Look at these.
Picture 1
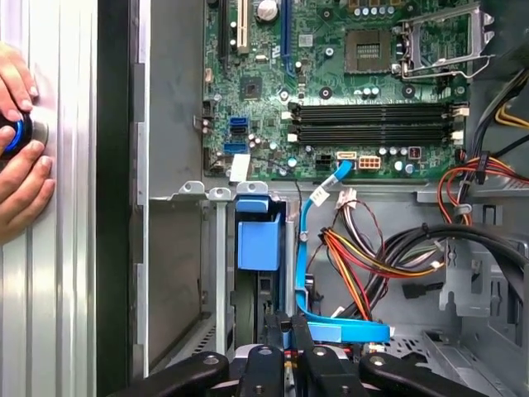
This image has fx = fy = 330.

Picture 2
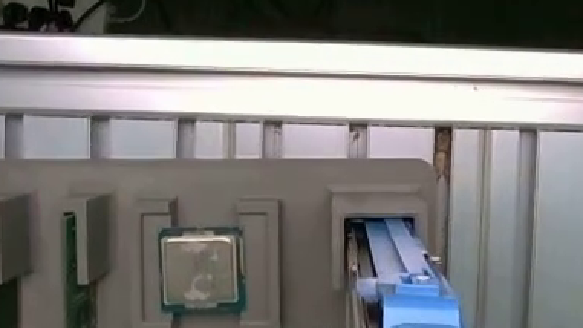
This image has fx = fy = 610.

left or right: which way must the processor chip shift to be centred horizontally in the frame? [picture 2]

right

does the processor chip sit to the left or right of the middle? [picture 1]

right

